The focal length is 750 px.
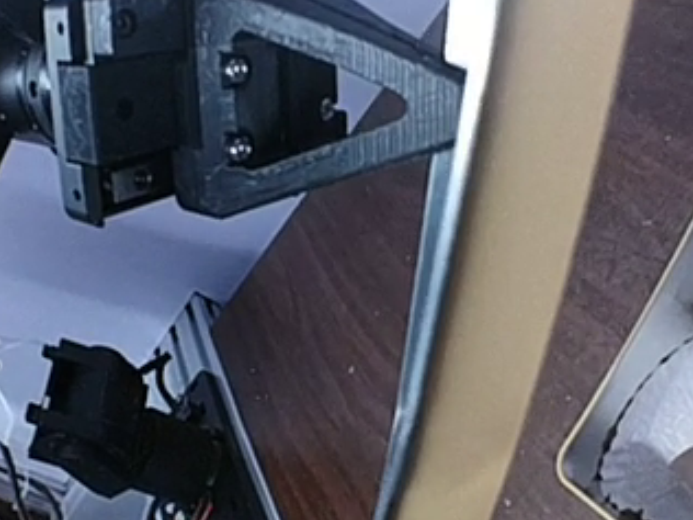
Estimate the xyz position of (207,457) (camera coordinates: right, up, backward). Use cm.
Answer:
(-10.1, -14.4, -52.4)

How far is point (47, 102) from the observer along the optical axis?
0.773ft

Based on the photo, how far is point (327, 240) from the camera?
581mm

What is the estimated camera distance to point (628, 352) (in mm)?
272

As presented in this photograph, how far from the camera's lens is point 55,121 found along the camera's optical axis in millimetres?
191

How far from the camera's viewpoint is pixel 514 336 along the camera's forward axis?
0.227 ft

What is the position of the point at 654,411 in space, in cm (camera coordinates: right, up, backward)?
(12.5, -6.4, -28.3)

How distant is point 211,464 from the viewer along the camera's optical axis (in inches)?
20.72

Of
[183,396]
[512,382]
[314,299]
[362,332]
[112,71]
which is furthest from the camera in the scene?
[183,396]

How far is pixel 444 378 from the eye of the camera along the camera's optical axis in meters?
0.071

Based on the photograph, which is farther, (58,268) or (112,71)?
(58,268)

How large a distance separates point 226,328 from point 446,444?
589mm

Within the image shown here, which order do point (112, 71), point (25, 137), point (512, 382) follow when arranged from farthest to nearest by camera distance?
point (25, 137)
point (112, 71)
point (512, 382)

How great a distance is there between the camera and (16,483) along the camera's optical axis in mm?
460

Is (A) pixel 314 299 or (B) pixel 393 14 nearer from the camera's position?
(A) pixel 314 299

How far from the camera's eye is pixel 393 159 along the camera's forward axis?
0.177 metres

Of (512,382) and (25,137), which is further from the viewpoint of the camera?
(25,137)

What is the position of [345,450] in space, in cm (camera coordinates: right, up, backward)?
(-0.1, -11.8, -45.0)

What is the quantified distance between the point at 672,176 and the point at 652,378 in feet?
0.385

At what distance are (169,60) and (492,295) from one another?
14.9cm

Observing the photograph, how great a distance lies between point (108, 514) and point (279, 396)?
0.850 ft

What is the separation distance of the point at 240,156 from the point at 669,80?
0.283m

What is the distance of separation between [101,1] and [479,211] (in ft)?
0.462
